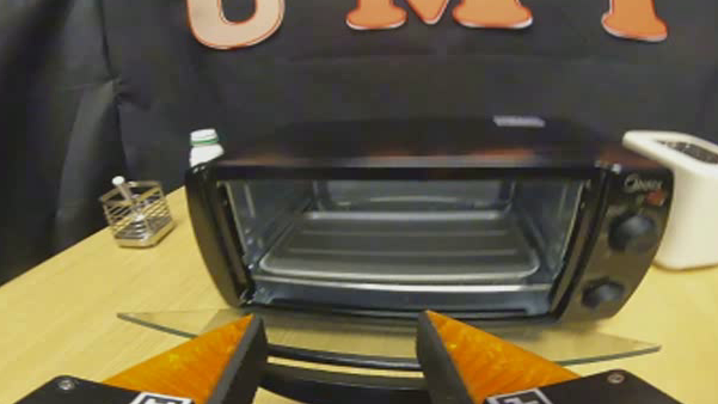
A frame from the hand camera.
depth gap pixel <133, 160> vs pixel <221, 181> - 670 mm
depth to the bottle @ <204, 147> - 474 mm
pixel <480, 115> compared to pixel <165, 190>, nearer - pixel <480, 115>
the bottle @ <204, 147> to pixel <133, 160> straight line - 635 mm
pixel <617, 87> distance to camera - 598 mm
